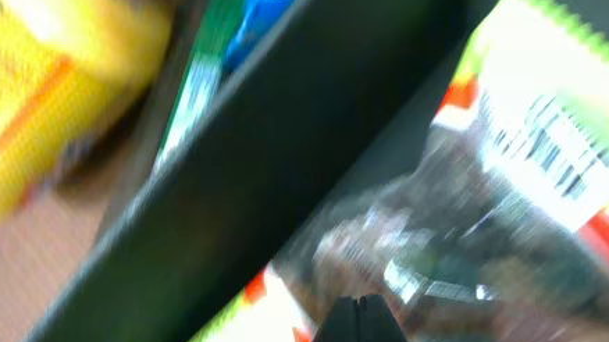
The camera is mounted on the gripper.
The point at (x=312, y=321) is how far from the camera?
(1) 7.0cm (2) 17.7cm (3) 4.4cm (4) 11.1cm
4

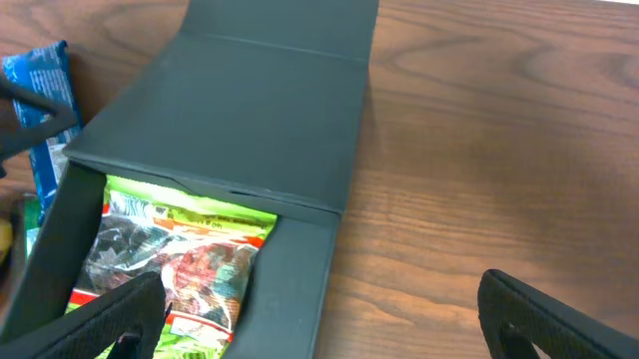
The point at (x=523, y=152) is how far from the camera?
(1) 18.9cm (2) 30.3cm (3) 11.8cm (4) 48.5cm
2

